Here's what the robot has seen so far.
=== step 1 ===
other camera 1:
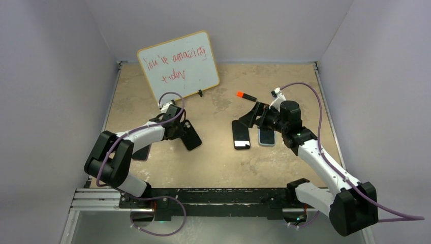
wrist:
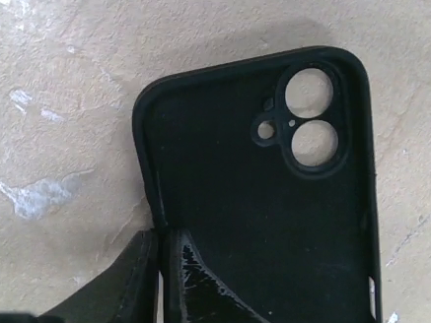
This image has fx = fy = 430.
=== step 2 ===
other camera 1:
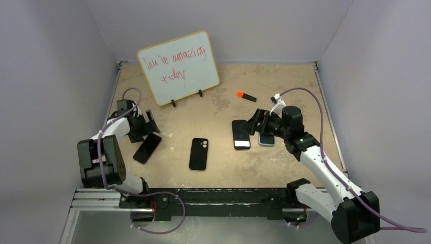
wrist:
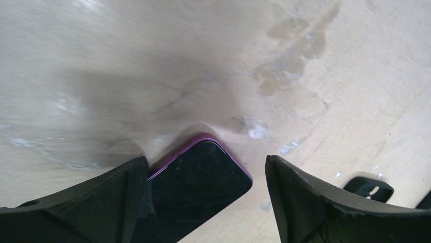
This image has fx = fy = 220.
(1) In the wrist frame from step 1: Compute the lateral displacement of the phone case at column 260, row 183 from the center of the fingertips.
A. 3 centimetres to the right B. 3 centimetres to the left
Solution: A. 3 centimetres to the right
